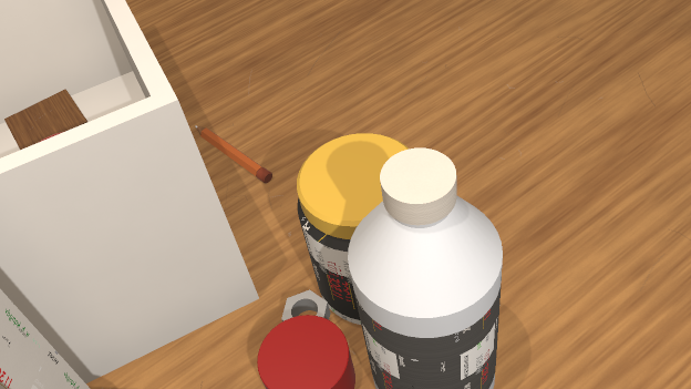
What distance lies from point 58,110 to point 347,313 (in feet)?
0.912

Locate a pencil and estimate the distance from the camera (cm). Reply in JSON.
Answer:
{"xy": [236, 154], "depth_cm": 51.9}

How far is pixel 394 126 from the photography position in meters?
0.529

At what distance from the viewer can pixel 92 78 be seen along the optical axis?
605mm

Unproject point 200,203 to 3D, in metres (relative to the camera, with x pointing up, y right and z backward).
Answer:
(-0.005, -0.077, -0.363)

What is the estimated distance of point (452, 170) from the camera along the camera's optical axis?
0.268 metres

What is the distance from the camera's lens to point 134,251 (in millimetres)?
363

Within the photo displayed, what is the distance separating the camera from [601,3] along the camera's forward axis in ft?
1.957

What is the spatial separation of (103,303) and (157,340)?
0.056 m

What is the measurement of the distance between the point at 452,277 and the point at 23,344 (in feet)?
0.644

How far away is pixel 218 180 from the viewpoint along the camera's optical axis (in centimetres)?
51.6

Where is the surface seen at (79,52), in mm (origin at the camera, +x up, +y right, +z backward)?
(123, -231, -584)

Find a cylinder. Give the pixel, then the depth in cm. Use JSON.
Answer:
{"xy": [307, 368], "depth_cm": 36.9}

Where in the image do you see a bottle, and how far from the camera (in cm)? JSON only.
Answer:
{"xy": [427, 293], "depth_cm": 28.1}

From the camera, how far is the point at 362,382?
393 mm

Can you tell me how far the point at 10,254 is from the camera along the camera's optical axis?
32.7 centimetres
